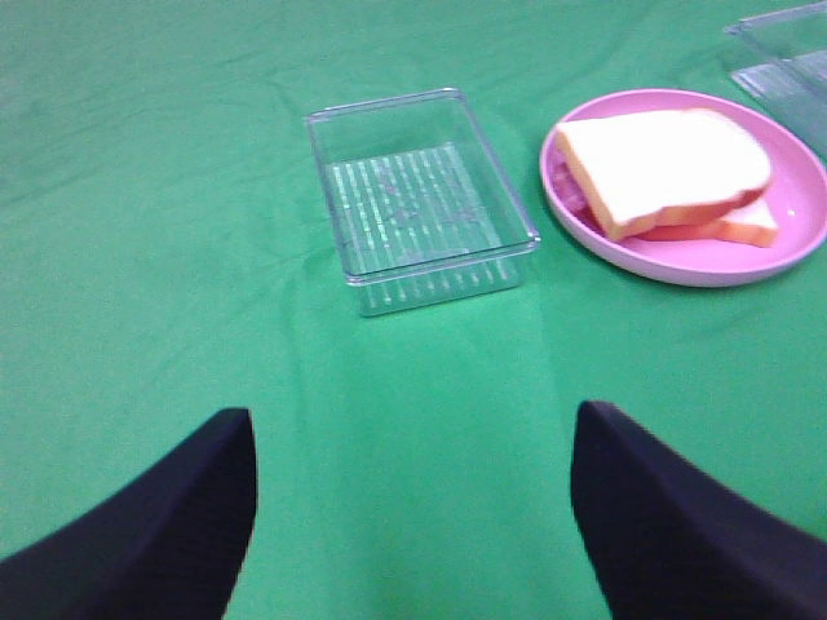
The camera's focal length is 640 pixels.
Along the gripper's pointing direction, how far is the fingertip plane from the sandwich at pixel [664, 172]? That'd be 355 millimeters.
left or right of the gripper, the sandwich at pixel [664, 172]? Right.
